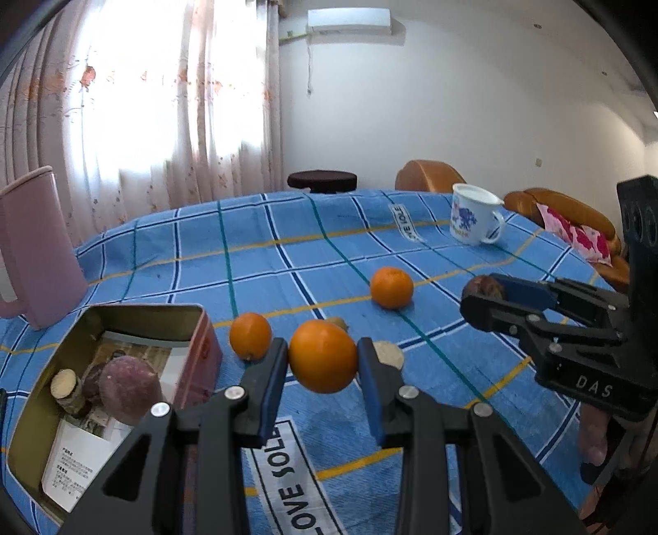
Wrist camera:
In this picture, how far from the camera is point x=510, y=129? Measure in inches. roughly 67.8in
Between the pale round slice at x=388, y=353 and the purple fruit at x=130, y=388, which is further from where the shot was taken? the pale round slice
Compare the depth of point x=446, y=284 and point x=309, y=183; which is closer to the camera? point x=446, y=284
does point x=486, y=121 sit further than 50in away from the lens yep
How far would I have to move to get from the pale round slice at x=388, y=353 to the purple fruit at x=130, y=388 in a straight line? Measure in inches. roughly 7.0in
How far away does point x=472, y=159 sit from the point where this was shot? Measure in inches. roughly 79.0in
Point x=486, y=121 and point x=156, y=193: distance? Measure in inches. roughly 113.5in
